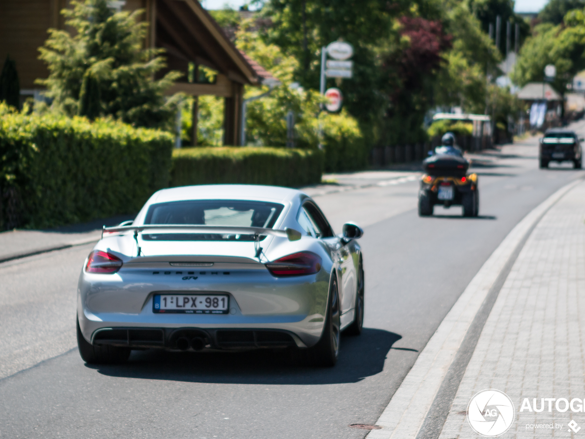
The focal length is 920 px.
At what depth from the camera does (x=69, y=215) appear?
17719mm

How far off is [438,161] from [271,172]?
11.1 metres

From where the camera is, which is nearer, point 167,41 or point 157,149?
point 157,149

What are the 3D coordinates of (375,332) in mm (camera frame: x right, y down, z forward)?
(733, 1003, 8187)

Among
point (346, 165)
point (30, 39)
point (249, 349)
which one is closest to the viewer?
point (249, 349)

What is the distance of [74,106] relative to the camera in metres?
24.0

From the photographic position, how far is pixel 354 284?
7691 millimetres

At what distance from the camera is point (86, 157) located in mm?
18001

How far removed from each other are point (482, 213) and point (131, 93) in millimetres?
9607

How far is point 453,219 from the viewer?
2083 cm

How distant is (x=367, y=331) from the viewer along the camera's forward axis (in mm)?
8258

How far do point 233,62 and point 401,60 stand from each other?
22.8 m

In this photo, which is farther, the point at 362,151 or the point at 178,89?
the point at 362,151

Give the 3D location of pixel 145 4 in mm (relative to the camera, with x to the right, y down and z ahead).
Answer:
(-4820, -7041, 30219)

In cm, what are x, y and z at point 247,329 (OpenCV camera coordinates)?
(-30, 73, 608)

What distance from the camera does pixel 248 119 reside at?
38063mm

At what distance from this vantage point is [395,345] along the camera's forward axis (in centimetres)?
759

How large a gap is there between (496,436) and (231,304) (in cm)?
198

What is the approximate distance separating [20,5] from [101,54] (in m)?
5.24

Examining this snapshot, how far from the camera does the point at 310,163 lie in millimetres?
34844

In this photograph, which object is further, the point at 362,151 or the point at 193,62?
the point at 362,151

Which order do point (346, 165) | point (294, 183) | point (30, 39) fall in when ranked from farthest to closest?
point (346, 165), point (294, 183), point (30, 39)

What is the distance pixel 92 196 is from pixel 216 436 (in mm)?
14325
